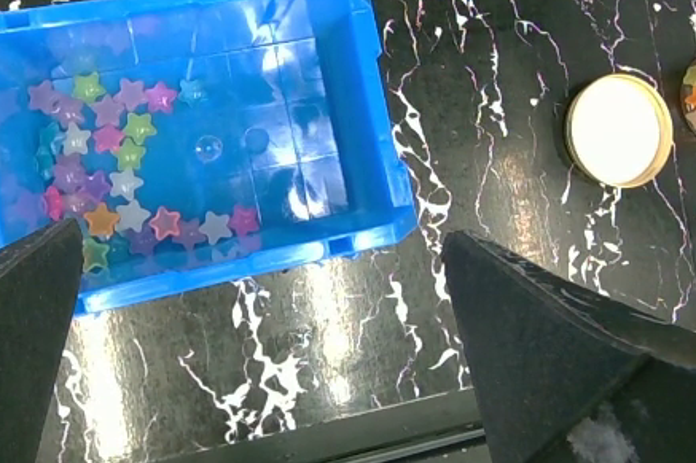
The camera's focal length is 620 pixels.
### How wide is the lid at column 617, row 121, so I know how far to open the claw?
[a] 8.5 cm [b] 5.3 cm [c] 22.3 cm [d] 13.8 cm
a

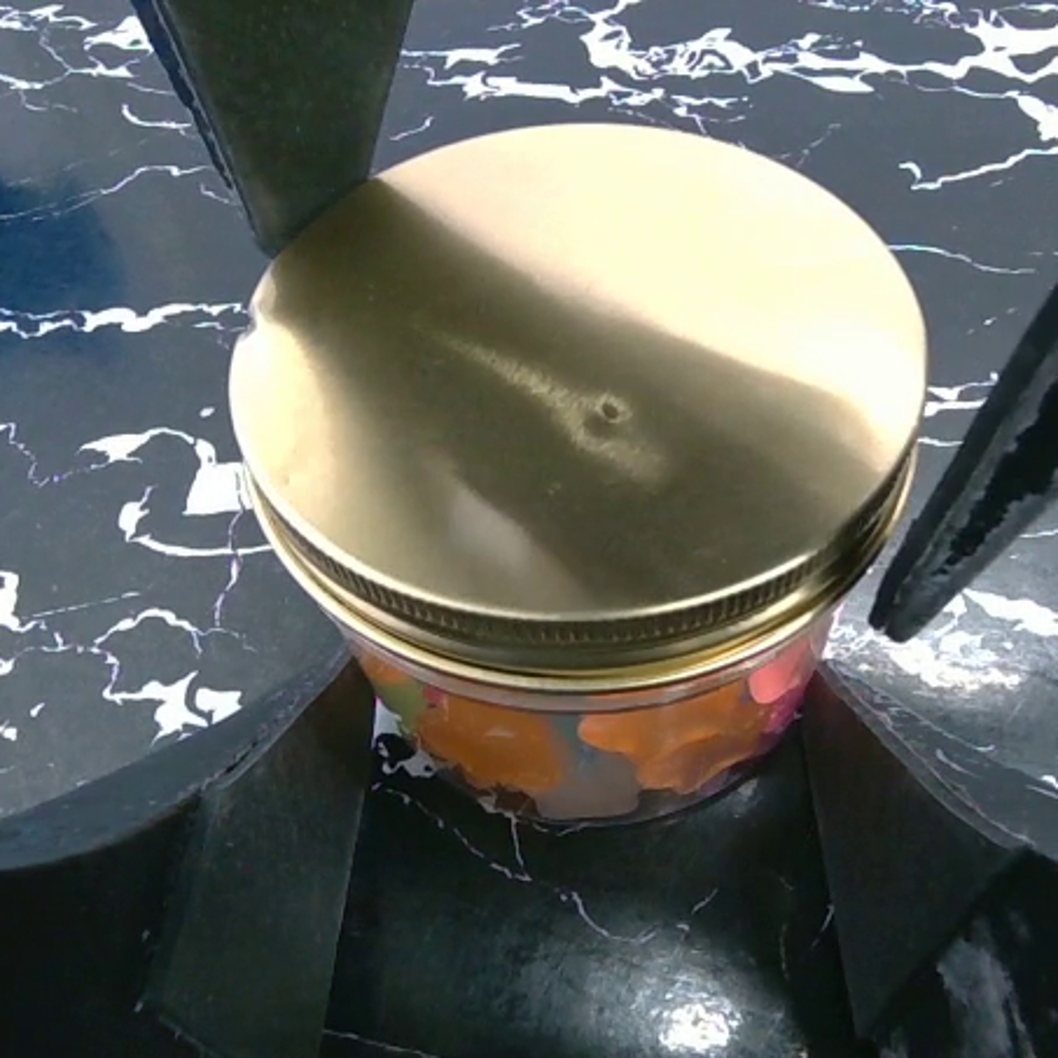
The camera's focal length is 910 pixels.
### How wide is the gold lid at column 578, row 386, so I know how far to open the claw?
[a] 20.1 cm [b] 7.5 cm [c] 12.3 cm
b

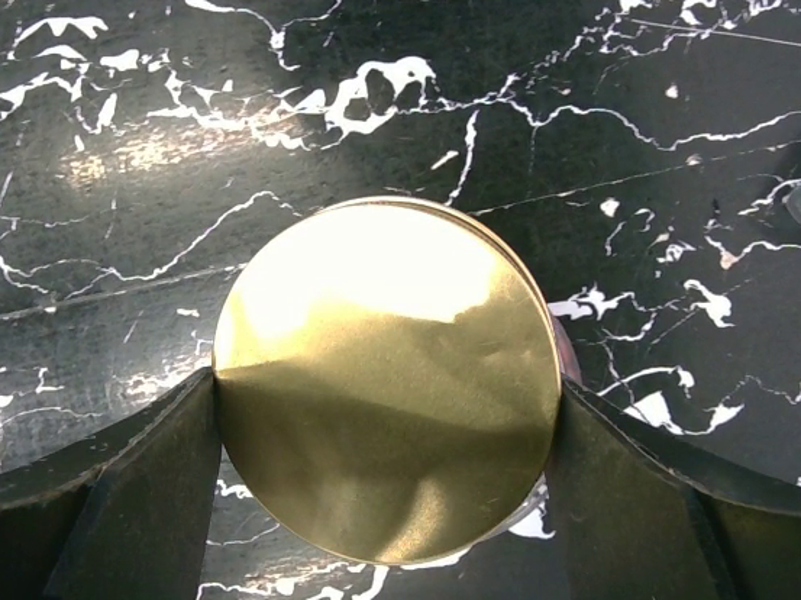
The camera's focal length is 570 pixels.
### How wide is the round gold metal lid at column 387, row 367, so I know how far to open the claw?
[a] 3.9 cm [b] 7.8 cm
b

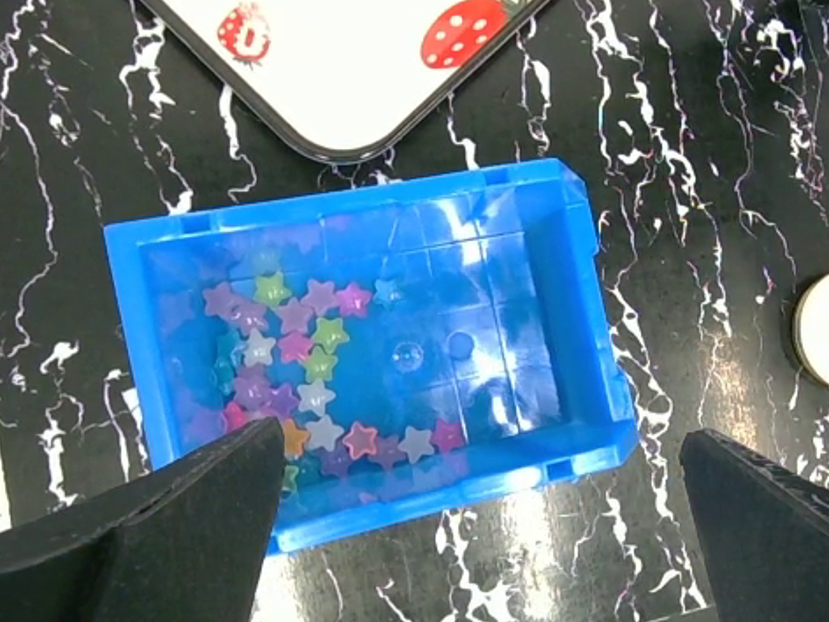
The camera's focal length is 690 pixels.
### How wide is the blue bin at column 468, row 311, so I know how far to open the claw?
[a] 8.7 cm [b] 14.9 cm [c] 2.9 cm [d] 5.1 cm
b

